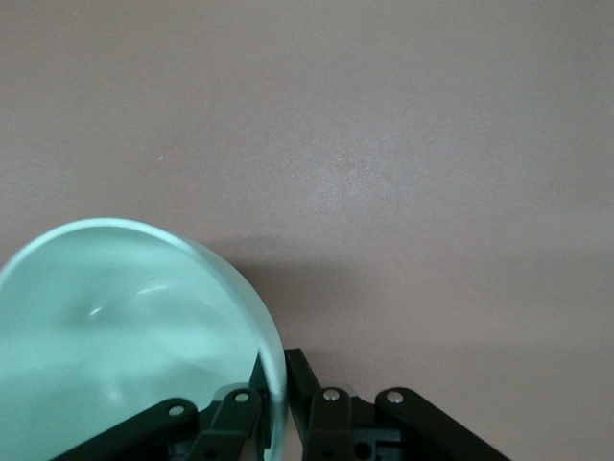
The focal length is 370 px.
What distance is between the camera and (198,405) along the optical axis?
0.181 meters

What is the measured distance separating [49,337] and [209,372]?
73 millimetres

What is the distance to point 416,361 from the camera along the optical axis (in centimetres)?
18.7

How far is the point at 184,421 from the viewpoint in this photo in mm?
106

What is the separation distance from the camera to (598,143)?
191mm

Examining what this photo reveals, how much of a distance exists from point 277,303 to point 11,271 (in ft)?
0.361

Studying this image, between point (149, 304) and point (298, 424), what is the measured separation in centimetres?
11.3

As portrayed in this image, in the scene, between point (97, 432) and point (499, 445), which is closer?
point (97, 432)

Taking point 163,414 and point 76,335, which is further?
point 76,335

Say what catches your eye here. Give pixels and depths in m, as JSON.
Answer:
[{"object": "green bowl", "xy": [124, 335], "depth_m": 0.182}]

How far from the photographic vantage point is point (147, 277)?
0.178 metres

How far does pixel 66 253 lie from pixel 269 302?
0.091m

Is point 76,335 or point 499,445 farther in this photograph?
point 499,445

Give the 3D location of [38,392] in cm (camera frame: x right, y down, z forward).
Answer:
(-11.5, 6.8, 15.6)

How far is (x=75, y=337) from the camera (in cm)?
17.0

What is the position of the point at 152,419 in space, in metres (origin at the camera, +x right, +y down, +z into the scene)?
(-0.045, 0.054, 0.105)

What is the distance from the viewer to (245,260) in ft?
0.609

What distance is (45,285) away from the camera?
150mm
